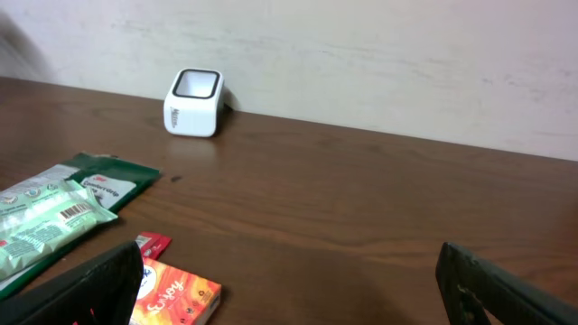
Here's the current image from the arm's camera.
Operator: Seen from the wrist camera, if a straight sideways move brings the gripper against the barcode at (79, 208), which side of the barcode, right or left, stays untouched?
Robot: Left
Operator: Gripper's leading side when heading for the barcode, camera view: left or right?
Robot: Left
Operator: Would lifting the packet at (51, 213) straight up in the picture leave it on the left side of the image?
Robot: Yes
